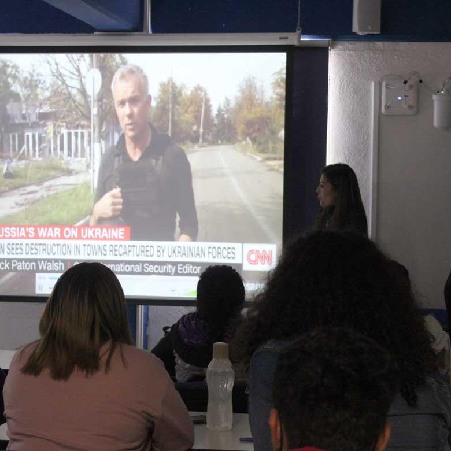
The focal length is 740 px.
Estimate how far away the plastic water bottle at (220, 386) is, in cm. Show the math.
Opposite edges: (220, 342), (220, 431)
True size: about 27.7 cm
Apparent size = 431 - 342 = 89 px
Distance from the camera = focal length * true size / apparent size = 740 * 27.7 / 89 = 230.3 cm
